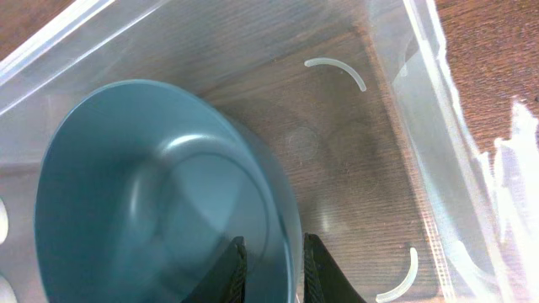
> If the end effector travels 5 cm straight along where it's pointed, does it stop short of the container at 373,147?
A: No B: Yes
B
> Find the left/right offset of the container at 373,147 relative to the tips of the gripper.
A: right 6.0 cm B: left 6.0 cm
A
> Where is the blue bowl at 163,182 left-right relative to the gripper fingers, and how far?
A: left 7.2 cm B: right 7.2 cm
A
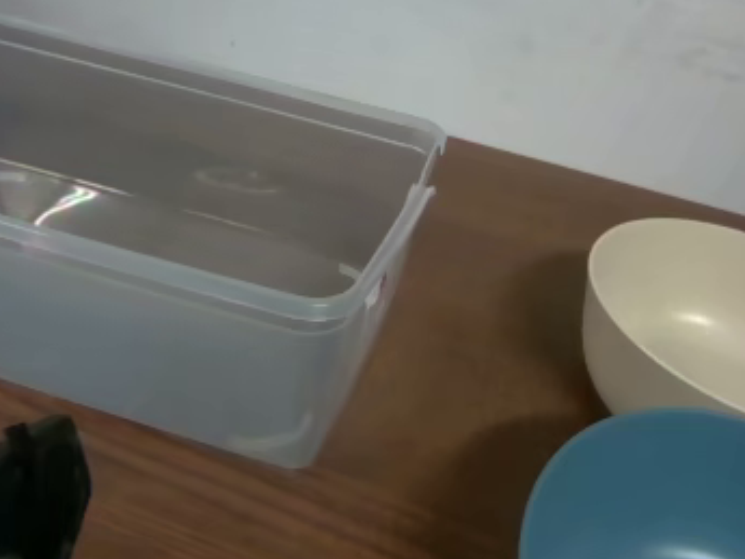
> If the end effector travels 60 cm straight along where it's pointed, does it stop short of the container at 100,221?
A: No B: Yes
A
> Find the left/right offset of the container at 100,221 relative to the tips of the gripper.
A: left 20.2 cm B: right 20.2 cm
A
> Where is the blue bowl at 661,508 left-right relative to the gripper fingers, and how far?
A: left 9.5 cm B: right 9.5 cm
B
